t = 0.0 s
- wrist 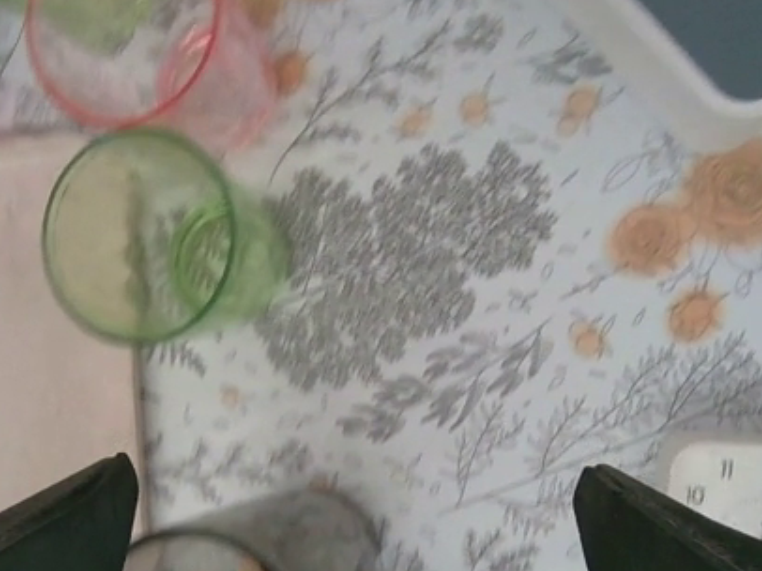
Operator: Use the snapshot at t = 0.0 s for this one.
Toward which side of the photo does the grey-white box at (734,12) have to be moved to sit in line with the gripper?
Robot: left
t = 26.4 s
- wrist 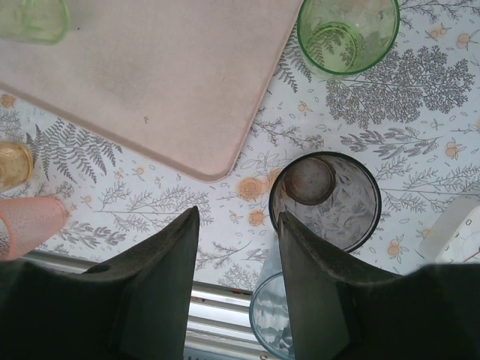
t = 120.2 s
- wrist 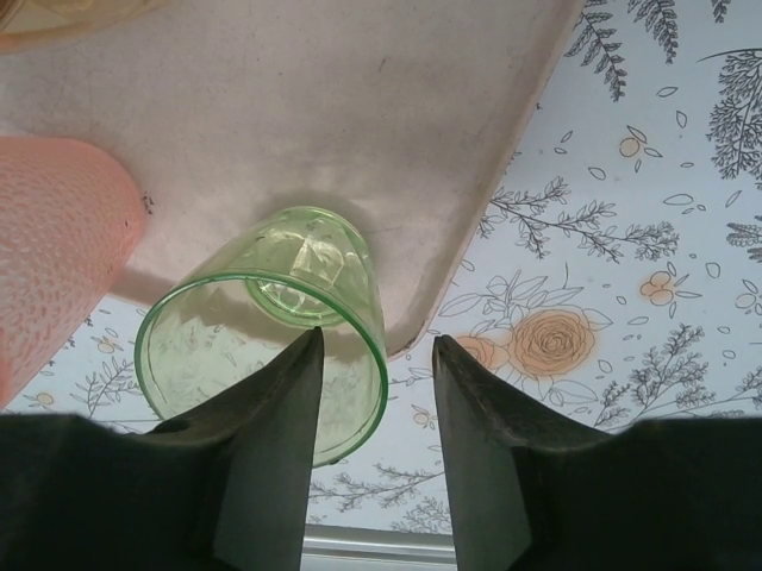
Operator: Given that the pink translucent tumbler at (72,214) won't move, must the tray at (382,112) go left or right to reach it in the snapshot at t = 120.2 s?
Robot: left
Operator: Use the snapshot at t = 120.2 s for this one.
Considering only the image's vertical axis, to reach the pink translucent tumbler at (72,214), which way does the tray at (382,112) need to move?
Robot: down
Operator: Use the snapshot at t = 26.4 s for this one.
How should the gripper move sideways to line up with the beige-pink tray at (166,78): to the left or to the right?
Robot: left
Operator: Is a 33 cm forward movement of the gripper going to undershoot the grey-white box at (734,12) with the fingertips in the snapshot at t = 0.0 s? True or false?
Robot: False.
